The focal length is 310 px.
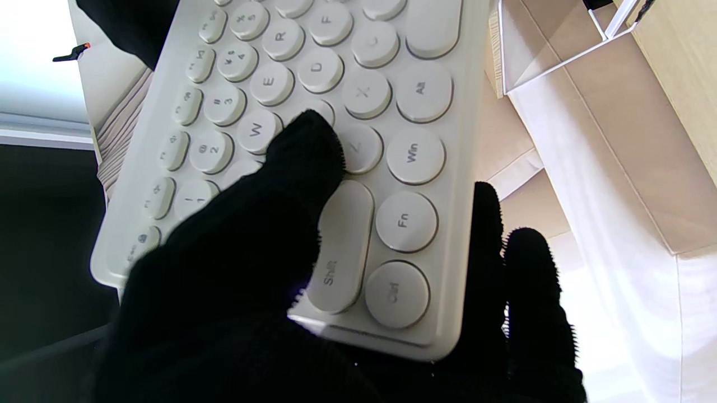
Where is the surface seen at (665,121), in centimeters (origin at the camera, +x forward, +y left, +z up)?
(35.1, -35.0, 9.5)

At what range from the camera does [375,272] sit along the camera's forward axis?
91 millimetres

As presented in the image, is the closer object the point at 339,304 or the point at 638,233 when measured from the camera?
the point at 339,304

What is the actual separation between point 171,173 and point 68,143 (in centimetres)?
226.7

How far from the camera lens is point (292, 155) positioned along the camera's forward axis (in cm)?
8.4

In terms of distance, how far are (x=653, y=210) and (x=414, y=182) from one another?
45.6cm

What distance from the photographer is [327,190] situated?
3.48 inches

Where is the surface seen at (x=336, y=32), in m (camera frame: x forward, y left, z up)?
(0.114, 0.011, 0.064)

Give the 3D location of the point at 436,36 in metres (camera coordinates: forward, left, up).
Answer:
(0.103, -0.024, 0.057)

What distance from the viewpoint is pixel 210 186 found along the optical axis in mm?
116

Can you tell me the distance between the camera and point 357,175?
0.101m

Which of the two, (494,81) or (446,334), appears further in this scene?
(494,81)

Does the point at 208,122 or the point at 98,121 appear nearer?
the point at 208,122

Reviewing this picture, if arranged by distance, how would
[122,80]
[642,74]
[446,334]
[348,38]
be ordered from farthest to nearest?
[122,80] > [642,74] > [348,38] > [446,334]

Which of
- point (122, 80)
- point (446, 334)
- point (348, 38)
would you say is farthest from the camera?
point (122, 80)

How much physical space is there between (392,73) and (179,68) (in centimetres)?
10.0

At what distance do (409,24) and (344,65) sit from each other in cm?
2.7

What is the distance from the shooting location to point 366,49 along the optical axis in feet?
0.357

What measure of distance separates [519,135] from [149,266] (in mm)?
479

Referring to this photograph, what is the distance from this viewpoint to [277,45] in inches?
4.81

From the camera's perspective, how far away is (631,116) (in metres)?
0.382

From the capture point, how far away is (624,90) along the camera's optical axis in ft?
1.235
